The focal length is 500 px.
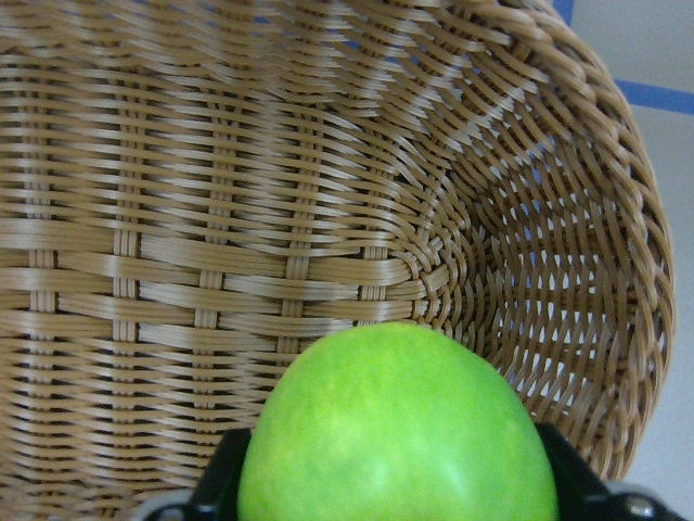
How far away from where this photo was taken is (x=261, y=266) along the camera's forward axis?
20.7 centimetres

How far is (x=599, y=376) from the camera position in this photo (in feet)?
0.63

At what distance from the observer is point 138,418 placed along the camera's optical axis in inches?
8.10

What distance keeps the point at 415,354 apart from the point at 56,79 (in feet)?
0.54

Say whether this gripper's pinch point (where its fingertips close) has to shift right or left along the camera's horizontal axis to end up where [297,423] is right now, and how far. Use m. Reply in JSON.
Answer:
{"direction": "left", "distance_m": 0.024}

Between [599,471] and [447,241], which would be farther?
[447,241]

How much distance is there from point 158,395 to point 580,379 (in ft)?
0.56

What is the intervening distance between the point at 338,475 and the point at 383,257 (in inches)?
4.62

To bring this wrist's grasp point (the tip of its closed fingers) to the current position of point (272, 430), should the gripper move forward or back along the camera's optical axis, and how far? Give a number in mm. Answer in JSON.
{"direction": "back", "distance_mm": 35}

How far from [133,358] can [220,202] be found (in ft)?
0.23

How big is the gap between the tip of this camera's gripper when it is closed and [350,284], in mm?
73

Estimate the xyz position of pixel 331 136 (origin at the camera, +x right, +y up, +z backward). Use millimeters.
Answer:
(-7, 51, -209)

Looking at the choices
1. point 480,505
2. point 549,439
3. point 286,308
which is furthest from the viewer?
point 286,308

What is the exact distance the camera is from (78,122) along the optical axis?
18.9 centimetres

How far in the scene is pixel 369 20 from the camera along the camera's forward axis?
17.0 cm

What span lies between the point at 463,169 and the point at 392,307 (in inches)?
2.64

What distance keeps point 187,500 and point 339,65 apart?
15.0 cm

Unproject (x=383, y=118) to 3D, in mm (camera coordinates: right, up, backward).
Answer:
(14, 59, -211)

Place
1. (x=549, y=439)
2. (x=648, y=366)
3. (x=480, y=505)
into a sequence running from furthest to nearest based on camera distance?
(x=648, y=366)
(x=549, y=439)
(x=480, y=505)

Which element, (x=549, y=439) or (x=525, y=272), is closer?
(x=549, y=439)

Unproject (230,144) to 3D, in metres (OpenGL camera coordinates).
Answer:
(-0.047, 0.046, -0.199)

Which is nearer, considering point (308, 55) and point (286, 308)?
point (308, 55)

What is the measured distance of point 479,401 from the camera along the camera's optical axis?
12.4 centimetres

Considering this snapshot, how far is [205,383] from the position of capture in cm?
20.8

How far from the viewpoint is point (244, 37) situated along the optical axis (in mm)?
178

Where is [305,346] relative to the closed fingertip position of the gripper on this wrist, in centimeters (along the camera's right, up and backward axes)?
(-3.0, 2.1, -5.4)

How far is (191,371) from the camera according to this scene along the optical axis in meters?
0.21
